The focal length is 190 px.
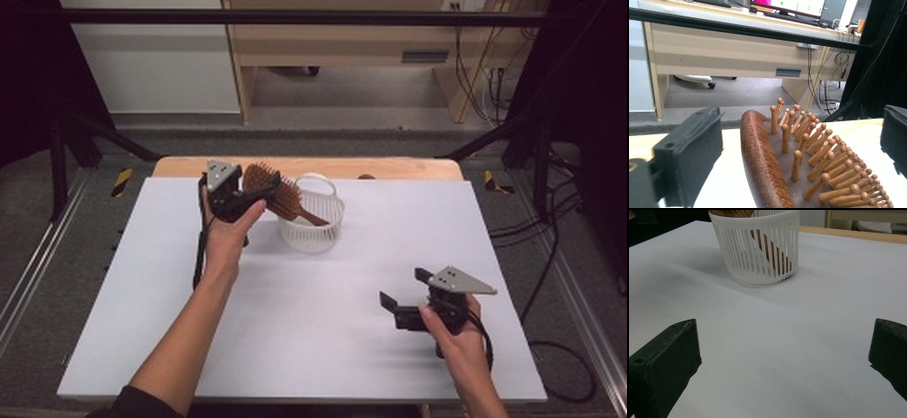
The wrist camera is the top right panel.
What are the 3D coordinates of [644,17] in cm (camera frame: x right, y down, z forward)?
(-48.3, -33.9, 77.3)

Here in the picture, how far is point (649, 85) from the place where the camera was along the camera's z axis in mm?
1184

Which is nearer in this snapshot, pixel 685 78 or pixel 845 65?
pixel 845 65

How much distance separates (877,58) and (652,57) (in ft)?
4.525

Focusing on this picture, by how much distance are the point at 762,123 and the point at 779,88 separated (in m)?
1.984

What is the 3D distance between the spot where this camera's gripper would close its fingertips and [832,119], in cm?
143.8

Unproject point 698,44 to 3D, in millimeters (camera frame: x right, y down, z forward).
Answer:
(-422, -362, 1176)

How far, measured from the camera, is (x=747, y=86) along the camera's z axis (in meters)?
1.961

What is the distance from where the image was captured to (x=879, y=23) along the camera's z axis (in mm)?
1132

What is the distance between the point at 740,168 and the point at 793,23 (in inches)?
48.12

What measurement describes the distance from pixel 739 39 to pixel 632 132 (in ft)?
2.838

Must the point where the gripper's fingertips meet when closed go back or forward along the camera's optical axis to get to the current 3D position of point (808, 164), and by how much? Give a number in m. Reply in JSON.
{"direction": "back", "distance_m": 0.040}

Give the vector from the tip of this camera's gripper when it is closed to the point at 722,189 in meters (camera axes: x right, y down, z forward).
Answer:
(-0.077, 0.103, 0.136)

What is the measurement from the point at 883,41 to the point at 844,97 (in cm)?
45.7

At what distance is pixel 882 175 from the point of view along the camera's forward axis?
0.310m

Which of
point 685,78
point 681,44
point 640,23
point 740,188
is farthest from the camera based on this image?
point 685,78

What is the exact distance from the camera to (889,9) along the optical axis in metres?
1.088

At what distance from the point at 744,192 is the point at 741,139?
0.189m

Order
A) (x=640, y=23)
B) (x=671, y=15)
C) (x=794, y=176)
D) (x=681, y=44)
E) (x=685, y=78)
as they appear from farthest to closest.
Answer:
(x=685, y=78) > (x=681, y=44) > (x=640, y=23) > (x=671, y=15) > (x=794, y=176)

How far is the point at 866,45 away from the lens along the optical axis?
45.98 inches

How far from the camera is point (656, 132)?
4.071 ft

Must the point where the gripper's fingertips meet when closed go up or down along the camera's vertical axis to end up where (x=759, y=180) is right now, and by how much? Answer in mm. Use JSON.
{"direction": "down", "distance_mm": 20}

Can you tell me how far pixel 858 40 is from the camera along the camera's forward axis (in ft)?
4.592

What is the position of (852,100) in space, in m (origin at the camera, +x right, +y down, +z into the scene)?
(0.633, -0.023, 1.362)

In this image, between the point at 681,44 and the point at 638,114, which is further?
the point at 638,114

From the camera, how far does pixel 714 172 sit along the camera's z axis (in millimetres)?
269

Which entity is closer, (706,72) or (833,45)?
(833,45)
